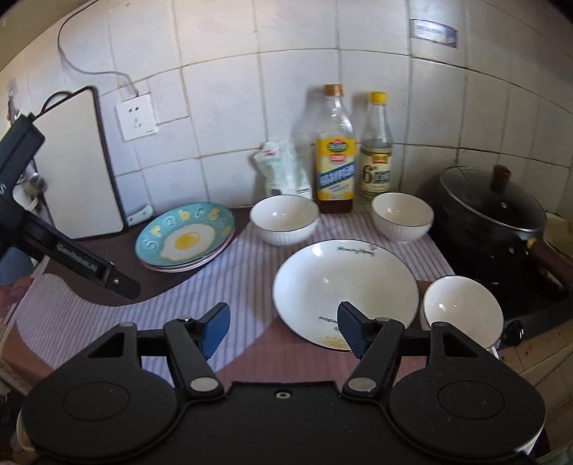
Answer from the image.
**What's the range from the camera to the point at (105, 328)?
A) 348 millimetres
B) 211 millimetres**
A

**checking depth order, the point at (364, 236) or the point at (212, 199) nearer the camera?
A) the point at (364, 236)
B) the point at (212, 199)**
A

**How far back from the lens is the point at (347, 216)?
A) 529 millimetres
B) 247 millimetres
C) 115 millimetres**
A

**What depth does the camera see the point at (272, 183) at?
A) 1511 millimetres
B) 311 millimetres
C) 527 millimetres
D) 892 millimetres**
C

